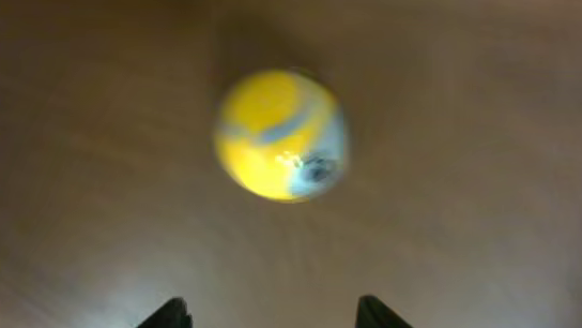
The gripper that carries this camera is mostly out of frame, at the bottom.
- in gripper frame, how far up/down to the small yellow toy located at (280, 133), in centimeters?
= 2.7 up
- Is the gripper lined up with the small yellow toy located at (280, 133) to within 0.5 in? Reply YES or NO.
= NO
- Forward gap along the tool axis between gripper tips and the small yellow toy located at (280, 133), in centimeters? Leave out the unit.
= 8.0
